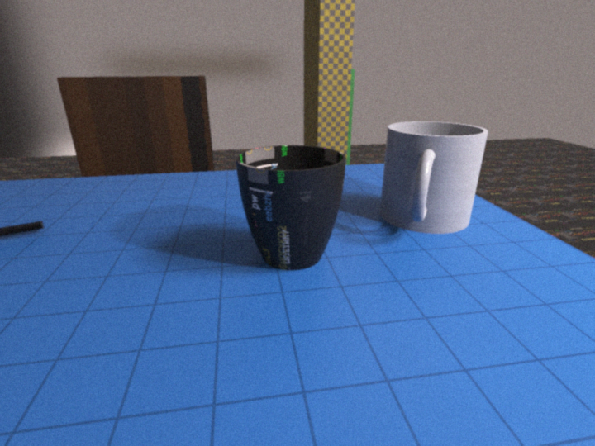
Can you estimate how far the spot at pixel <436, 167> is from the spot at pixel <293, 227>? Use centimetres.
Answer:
Roughly 13.8 cm
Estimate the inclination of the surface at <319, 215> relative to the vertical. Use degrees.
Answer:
Roughly 9°
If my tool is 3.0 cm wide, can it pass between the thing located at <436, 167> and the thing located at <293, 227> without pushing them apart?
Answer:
Yes
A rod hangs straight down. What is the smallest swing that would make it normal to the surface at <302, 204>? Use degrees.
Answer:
Roughly 84°
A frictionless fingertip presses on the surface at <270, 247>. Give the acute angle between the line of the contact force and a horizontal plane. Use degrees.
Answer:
Roughly 17°
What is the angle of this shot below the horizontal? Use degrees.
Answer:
Roughly 24°
